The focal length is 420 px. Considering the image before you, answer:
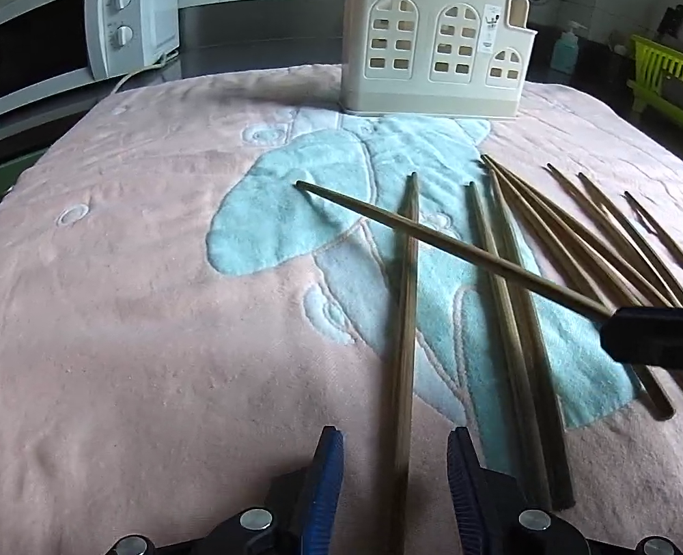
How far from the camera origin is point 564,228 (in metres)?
0.232

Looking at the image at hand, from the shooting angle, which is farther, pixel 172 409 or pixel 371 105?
pixel 371 105

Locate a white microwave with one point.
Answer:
[71,38]

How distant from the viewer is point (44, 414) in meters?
0.133

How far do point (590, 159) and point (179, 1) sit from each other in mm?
1055

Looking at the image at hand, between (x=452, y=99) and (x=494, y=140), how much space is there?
71mm

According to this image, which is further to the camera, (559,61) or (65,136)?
(559,61)

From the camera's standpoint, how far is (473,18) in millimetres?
332

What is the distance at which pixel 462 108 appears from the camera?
1.298 ft

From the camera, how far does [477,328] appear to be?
175 mm

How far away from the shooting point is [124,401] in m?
0.141

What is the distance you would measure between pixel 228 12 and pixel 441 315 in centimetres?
109.0

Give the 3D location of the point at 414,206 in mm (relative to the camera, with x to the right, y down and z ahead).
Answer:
(43, -43, 245)

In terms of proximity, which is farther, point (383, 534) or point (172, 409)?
point (172, 409)

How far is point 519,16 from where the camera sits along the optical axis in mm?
375

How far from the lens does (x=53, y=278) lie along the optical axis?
19.7 cm

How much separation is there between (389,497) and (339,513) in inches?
0.65

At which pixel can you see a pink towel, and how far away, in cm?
(85, 335), 16.6 cm

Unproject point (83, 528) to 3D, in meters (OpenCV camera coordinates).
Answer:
(-0.089, 0.076, 0.101)

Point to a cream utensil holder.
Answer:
(433, 55)
